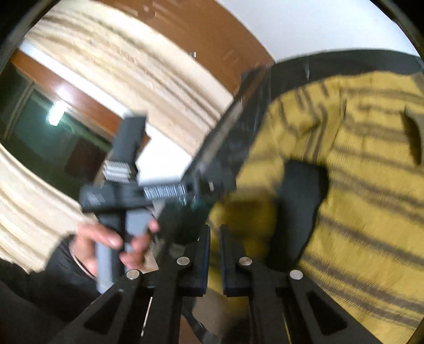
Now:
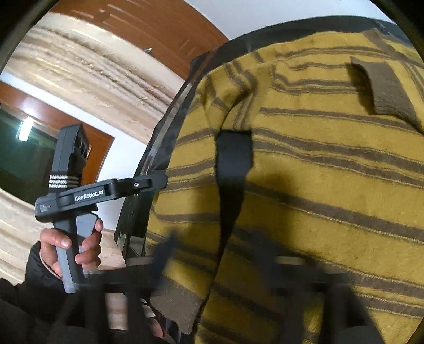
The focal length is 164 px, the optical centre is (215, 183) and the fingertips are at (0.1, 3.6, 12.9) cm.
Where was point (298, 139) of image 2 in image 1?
[364, 181]
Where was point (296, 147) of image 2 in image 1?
[363, 189]
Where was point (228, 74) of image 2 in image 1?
[298, 103]
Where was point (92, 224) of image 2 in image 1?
[145, 224]
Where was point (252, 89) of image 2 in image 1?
[323, 122]
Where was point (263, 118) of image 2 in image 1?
[336, 155]
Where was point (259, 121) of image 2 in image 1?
[332, 158]
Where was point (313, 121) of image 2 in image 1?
[376, 166]
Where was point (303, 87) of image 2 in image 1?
[367, 130]
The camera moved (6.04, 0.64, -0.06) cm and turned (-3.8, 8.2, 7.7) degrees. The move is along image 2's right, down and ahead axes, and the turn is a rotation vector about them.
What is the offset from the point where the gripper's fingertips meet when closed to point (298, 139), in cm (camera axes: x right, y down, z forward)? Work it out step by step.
Same point in image 1: (364, 181)
Lens distortion: too large to triangulate
Depth ≈ 13.2 cm
Right of the camera ≈ 7.6 cm
Down from the camera ≈ -4.1 cm
Offset = (right, down, depth) - fingertips = (7.6, -4.1, 13.2) - (0.1, 3.6, 12.9) = (7.5, -7.7, 0.3) cm
If I closed now, would that point be between the fingertips? no
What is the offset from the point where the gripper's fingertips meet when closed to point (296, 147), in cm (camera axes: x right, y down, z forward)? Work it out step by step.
Same point in image 1: (363, 189)
Lens distortion: too large to triangulate
Depth ≈ 13.2 cm
Right of the camera ≈ 7.4 cm
Down from the camera ≈ -3.3 cm
Offset = (right, down, depth) - fingertips = (7.4, -3.3, 13.2) - (0.1, 3.6, 12.9) = (7.3, -6.9, 0.3) cm
If I closed now, would that point be between the fingertips? no
